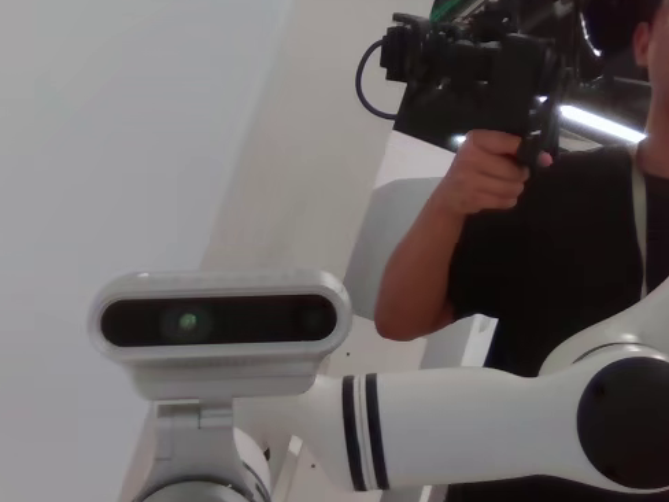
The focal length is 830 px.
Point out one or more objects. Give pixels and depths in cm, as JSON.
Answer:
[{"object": "white wall", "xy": [52, 98], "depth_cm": 65.9}]

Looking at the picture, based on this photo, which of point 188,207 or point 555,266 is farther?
point 555,266

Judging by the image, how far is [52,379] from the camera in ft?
2.155

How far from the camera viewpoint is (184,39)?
27.36 inches

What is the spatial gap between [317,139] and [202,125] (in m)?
0.890

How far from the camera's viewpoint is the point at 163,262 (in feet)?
2.257

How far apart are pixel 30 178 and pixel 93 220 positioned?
0.192 ft

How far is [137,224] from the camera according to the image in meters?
0.680

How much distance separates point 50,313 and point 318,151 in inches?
38.39

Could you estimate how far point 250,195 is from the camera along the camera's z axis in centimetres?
153.1

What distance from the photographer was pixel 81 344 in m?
0.664

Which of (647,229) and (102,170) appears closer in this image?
(102,170)

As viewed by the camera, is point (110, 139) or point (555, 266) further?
point (555, 266)

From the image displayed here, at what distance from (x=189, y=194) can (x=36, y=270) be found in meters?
0.138

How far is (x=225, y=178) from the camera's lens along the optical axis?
709 millimetres

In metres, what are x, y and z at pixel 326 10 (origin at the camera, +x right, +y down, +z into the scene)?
(-0.014, -0.453, 1.561)

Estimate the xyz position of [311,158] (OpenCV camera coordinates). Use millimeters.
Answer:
(-43, -176, 1578)

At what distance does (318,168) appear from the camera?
62.35 inches
